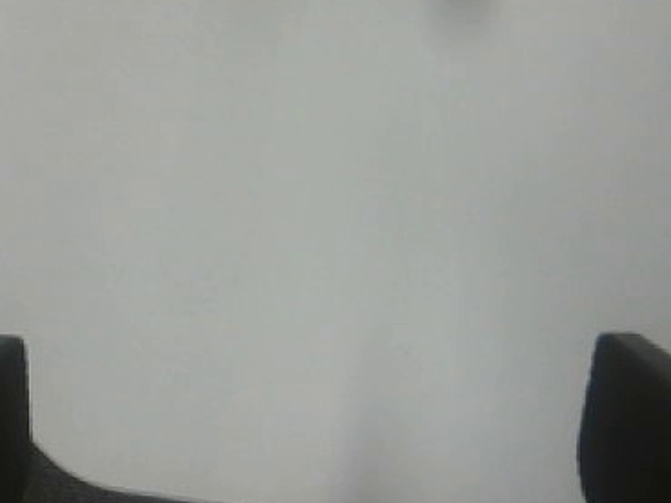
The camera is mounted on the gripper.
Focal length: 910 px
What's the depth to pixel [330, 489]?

0.311m

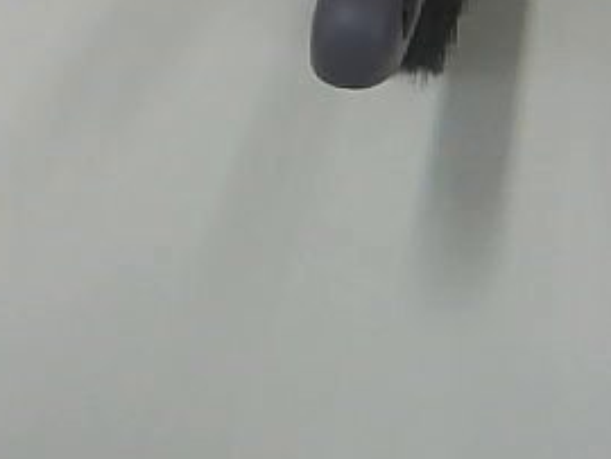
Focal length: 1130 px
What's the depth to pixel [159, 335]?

0.404m

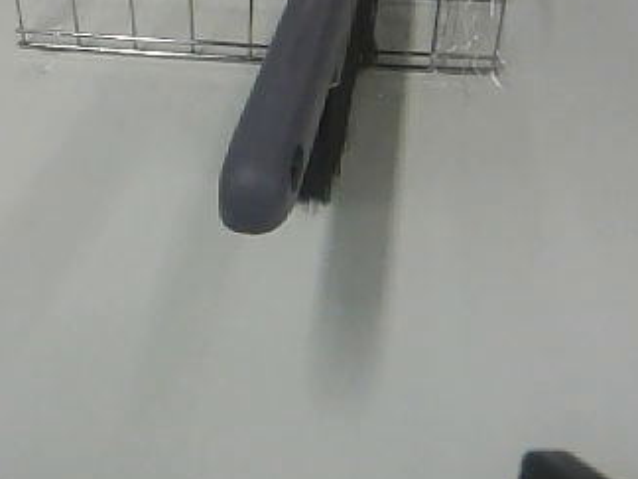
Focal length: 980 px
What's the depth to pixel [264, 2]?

0.648m

